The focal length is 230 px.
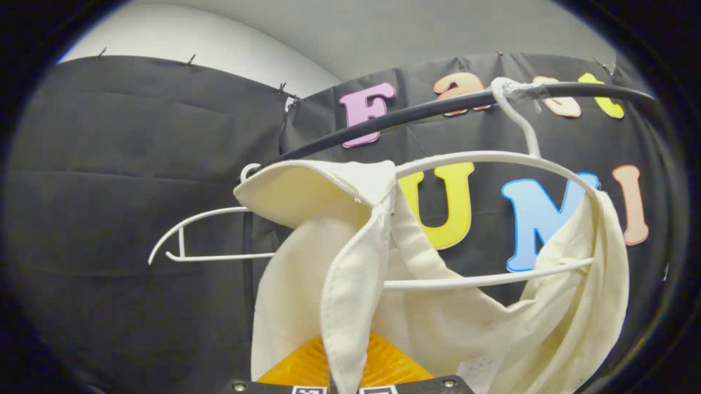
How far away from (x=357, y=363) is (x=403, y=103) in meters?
1.05

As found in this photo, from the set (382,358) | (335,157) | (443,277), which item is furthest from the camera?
(335,157)

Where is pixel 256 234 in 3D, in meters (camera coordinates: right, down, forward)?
(-0.423, 0.184, 0.962)

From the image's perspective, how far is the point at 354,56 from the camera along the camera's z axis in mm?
2210

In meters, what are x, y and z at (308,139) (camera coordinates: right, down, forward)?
(-0.217, -0.343, 1.160)

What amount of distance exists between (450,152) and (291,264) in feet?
2.64

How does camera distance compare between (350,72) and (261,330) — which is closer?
(261,330)

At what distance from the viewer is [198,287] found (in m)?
0.68

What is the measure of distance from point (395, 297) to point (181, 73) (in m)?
1.39

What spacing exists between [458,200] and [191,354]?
3.952 feet

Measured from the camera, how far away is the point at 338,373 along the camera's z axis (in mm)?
70

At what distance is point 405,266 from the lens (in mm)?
143

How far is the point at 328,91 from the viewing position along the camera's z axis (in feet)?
3.91

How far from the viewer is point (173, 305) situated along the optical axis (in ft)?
1.89

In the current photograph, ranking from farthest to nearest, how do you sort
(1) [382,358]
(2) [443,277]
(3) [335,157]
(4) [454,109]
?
(3) [335,157] → (4) [454,109] → (2) [443,277] → (1) [382,358]

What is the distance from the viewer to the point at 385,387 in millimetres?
62

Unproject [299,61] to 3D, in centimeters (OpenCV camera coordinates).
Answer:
(-53.1, -169.3, 205.6)

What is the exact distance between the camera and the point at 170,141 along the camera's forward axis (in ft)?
2.42

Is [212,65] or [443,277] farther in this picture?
[212,65]

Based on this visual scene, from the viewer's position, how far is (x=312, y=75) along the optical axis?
86.16 inches

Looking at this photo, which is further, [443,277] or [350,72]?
[350,72]

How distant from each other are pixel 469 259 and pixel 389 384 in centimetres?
68.2

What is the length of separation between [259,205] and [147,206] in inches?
33.40
